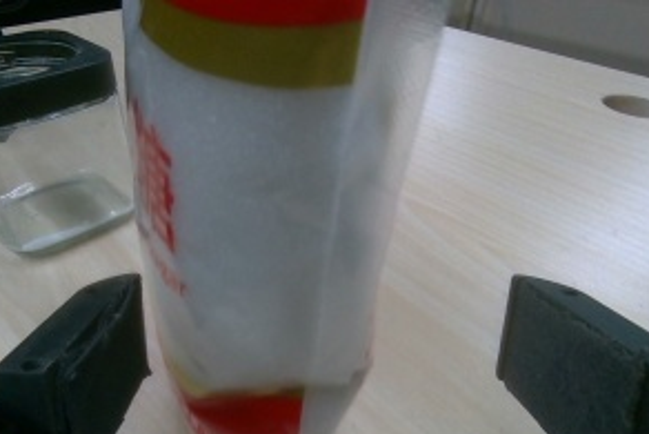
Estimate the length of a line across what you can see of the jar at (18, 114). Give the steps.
Physical span ≈ 10.6 cm
Opposite edges: (4, 36), (44, 250)
Apparent span = √((44 − 4)² + (250 − 36)²) = 218 px
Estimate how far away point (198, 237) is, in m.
0.08
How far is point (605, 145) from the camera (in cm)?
32.5
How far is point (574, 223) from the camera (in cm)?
25.6
